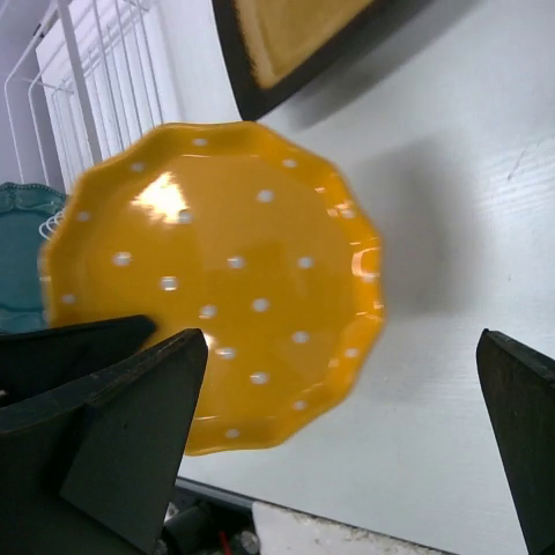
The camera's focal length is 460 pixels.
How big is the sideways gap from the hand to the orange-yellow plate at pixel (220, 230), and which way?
Left 2.8 inches

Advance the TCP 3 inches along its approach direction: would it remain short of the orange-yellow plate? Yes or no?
Yes

